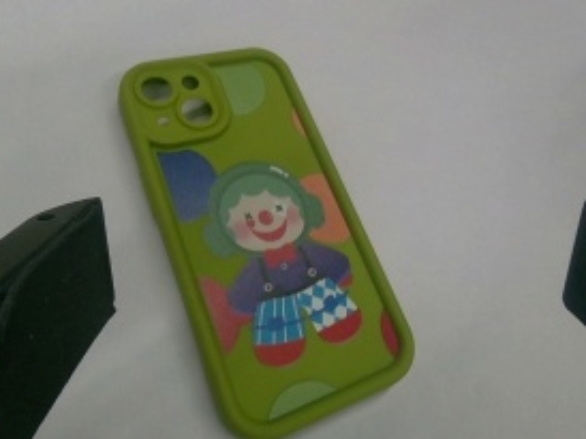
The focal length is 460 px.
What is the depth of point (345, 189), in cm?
19.5
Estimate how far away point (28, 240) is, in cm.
7.3
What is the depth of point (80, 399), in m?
0.148
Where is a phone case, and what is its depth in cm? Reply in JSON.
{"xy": [302, 335], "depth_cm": 16.5}
